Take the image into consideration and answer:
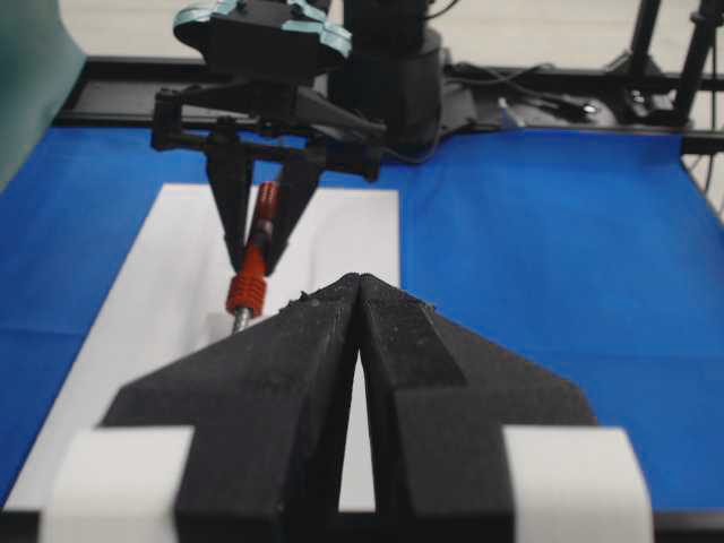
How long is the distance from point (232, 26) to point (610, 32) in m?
2.800

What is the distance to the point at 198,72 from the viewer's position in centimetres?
86.6

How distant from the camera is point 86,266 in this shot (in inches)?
22.38

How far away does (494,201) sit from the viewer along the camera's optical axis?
2.163 feet

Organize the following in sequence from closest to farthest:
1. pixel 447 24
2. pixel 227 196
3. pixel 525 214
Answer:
pixel 227 196 → pixel 525 214 → pixel 447 24

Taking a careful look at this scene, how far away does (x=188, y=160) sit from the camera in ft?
2.312

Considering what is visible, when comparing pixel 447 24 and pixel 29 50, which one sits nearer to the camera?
pixel 29 50

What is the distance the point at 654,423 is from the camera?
45.3 centimetres

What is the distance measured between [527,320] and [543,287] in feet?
0.146

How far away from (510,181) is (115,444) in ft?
2.182

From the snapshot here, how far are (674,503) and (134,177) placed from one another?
1.707 ft

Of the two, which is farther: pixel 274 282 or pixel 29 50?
pixel 29 50

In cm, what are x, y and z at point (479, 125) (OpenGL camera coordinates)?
(13.8, 15.2, -76.3)

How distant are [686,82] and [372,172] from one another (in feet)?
1.699

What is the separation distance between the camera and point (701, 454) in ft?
1.427

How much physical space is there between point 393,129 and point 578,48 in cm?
225.3

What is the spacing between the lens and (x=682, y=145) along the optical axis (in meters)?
0.736

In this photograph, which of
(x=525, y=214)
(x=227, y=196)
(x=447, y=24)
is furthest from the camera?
(x=447, y=24)

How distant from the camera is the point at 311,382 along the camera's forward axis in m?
0.063

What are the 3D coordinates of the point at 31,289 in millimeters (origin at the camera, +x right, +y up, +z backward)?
(-241, -16, -545)

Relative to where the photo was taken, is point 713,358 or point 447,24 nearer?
point 713,358

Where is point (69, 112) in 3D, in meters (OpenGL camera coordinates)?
(-0.298, 0.166, -0.766)

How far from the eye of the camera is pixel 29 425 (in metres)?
0.435
